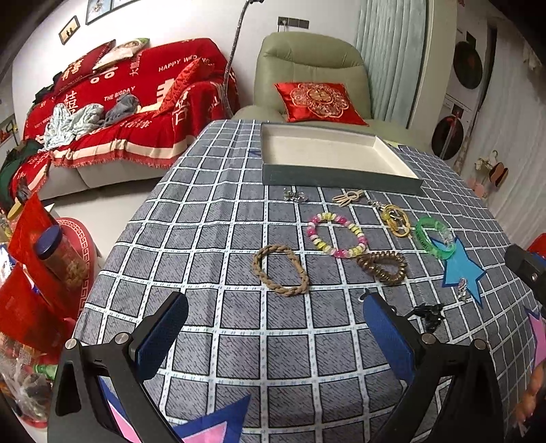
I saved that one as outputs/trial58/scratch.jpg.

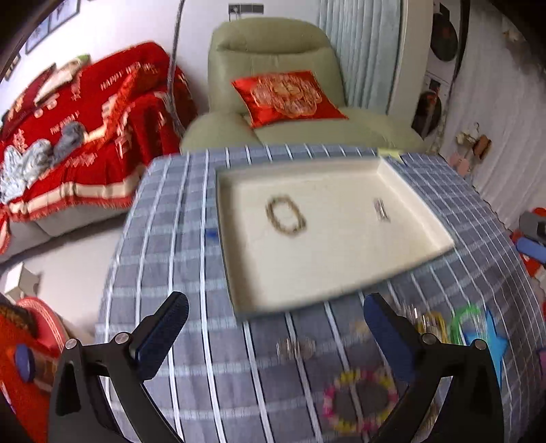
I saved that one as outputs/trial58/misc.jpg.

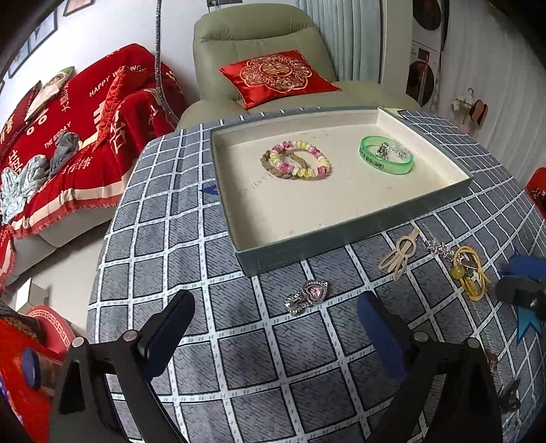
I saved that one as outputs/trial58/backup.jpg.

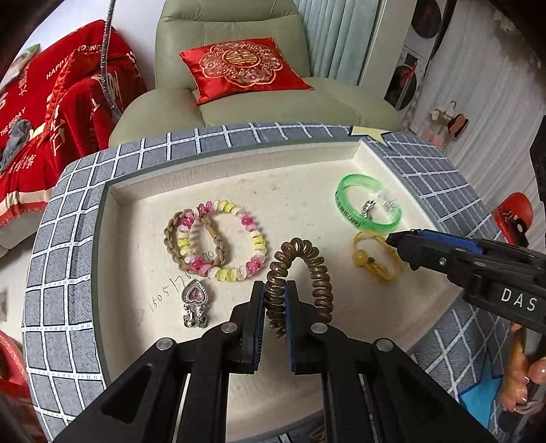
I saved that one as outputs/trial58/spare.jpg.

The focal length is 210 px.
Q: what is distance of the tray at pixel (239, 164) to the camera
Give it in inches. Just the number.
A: 7.8
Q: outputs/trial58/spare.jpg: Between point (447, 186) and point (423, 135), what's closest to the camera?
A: point (447, 186)
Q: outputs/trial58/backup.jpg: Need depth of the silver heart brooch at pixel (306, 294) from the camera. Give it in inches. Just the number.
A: 5.7
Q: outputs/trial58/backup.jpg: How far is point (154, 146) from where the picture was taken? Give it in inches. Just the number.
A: 12.5
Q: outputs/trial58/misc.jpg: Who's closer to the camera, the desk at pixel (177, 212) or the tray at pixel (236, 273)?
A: tray
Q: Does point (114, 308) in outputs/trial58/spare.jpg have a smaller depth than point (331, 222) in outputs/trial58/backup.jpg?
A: yep
